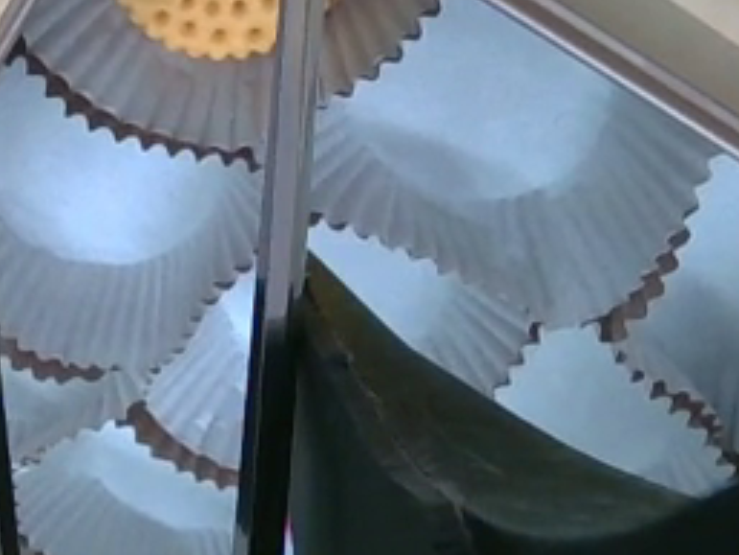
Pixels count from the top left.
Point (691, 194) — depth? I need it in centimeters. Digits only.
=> 21.6
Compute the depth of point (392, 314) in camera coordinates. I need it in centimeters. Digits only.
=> 26.7
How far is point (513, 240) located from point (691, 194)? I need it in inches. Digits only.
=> 1.6
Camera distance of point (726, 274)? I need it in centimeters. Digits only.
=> 25.9
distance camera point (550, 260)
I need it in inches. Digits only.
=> 9.5
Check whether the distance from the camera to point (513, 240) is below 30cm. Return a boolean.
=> true
